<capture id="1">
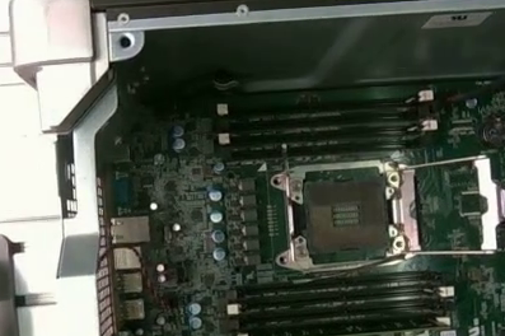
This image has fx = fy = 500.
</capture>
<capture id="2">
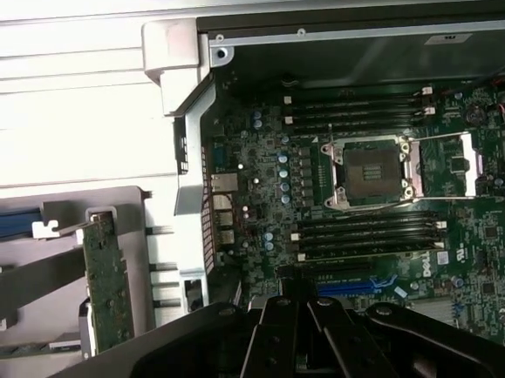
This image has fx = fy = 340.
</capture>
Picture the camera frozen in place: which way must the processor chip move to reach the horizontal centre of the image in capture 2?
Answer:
Left
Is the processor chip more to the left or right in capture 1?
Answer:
Right
